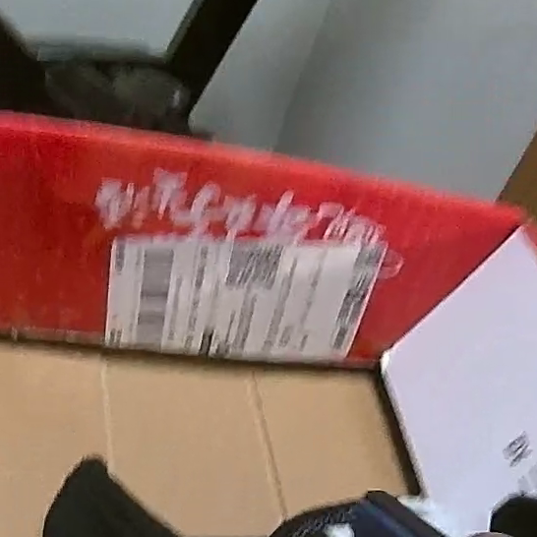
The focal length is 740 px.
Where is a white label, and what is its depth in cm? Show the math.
Pixel: (196, 296)
Opposite edges: (108, 294), (366, 302)
Size in pixels = √((366 - 108)² + (302 - 294)²) = 258 px
Actual size ≈ 12.9 cm
Distance = focal length × actual size / size in pixels = 740 × 12.9 / 258 = 37.0 cm
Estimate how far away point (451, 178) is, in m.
0.821
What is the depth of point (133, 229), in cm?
31.4
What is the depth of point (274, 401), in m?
0.375
